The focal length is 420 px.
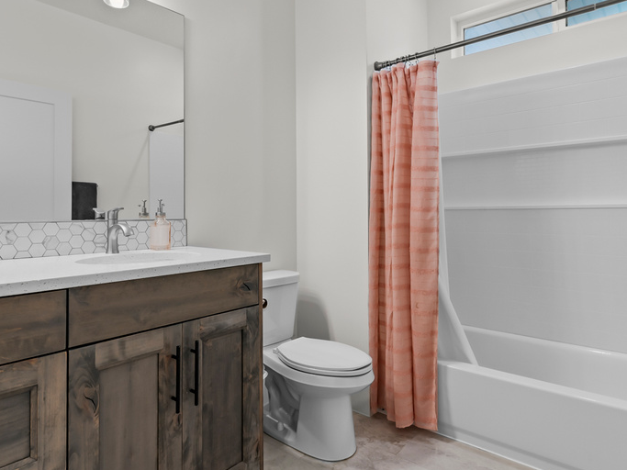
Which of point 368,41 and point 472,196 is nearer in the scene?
point 368,41

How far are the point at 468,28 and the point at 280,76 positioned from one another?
142cm

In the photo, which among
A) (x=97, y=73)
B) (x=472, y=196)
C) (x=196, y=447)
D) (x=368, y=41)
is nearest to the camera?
(x=196, y=447)

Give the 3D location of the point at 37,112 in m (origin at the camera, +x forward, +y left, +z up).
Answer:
(1.52, 1.02, 0.45)

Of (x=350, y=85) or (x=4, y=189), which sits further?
(x=350, y=85)

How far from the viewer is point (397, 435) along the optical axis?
82.3 inches

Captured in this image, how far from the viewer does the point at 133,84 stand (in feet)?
5.87

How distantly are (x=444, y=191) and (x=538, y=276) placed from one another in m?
0.76

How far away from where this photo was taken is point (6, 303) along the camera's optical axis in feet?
3.13

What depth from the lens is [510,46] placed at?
2547 millimetres

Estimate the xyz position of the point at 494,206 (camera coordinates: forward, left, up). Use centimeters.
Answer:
(259, -111, 18)

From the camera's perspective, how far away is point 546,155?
2392mm

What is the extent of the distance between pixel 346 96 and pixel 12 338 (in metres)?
1.89

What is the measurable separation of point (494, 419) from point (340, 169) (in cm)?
142

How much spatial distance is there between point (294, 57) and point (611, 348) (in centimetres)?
238

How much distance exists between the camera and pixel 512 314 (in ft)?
8.42

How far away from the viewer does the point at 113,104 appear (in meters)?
1.73

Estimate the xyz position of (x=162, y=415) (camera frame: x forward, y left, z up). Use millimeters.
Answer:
(1276, 448, -533)

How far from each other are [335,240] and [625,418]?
4.75 feet

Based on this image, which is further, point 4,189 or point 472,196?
point 472,196

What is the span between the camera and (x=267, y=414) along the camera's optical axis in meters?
2.16

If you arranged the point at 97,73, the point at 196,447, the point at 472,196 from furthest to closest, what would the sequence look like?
the point at 472,196
the point at 97,73
the point at 196,447

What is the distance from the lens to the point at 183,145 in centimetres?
195
